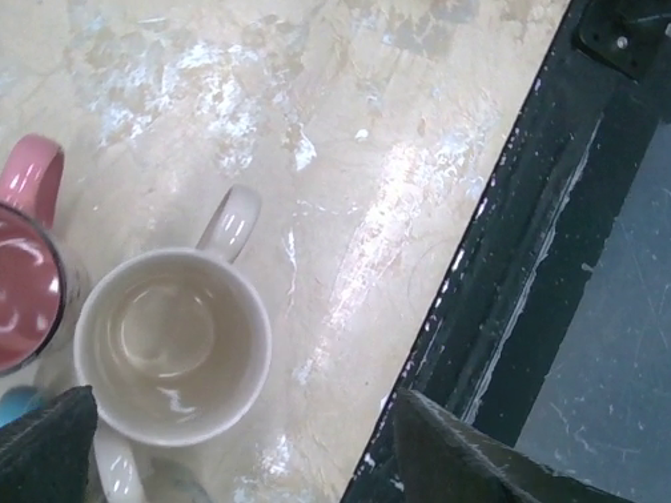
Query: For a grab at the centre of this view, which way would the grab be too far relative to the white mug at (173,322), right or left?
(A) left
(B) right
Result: B
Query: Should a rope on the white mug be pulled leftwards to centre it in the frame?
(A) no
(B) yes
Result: A
